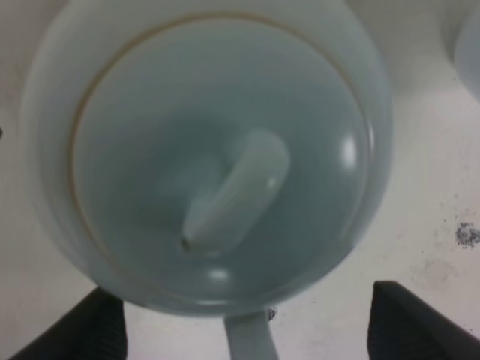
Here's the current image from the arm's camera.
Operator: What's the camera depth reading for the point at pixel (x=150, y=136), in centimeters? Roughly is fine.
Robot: 7
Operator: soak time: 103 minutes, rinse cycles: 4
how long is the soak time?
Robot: 103 minutes
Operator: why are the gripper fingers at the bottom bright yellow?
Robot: they aren't yellow, the gripper fingers are black.
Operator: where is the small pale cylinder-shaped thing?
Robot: inside the round vessel
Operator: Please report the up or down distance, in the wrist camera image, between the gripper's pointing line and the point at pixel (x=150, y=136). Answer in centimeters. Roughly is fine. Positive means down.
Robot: -6
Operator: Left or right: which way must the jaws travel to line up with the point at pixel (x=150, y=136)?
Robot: left
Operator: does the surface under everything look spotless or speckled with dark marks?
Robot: speckled
